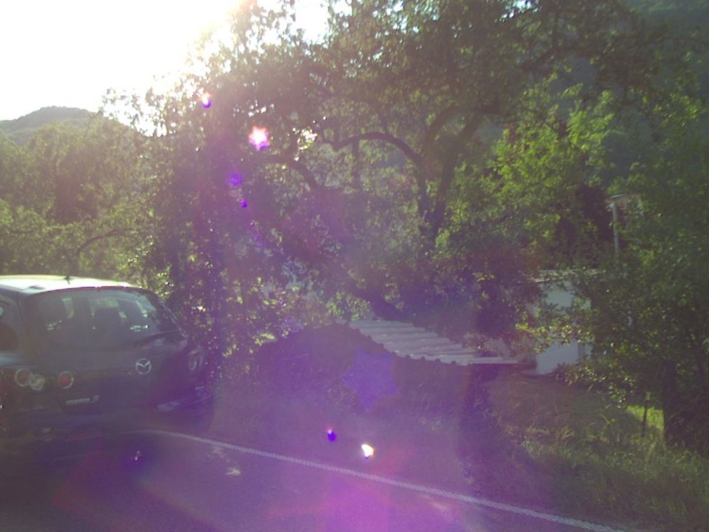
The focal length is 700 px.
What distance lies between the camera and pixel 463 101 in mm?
9534

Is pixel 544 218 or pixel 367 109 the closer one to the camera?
pixel 367 109

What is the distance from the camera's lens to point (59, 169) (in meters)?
20.8

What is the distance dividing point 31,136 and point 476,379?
677 inches

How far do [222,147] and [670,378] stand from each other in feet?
17.8

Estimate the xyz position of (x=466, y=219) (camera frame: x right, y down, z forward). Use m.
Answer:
(1.96, -0.81, 12.95)

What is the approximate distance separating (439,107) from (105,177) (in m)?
13.9

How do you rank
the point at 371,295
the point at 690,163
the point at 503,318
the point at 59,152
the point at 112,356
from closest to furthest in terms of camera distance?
1. the point at 112,356
2. the point at 690,163
3. the point at 503,318
4. the point at 371,295
5. the point at 59,152

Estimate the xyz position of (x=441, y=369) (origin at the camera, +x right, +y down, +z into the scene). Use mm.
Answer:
(980, 1157, 8264)

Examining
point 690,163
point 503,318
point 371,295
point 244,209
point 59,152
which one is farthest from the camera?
point 59,152

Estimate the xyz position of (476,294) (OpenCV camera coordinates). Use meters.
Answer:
(1.61, 0.37, 9.82)

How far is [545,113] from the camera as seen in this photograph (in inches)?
430

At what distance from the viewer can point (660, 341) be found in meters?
7.27

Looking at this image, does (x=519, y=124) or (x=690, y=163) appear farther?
(x=519, y=124)

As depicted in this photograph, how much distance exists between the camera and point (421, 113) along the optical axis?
11.1m

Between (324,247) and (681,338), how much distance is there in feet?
13.8

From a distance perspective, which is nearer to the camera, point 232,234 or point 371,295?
point 232,234

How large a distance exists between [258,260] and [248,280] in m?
0.49

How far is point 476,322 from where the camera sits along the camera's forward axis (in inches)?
425

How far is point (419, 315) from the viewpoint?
1136 cm

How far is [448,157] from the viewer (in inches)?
525

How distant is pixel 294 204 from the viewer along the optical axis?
9842mm

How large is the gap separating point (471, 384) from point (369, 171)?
6302mm
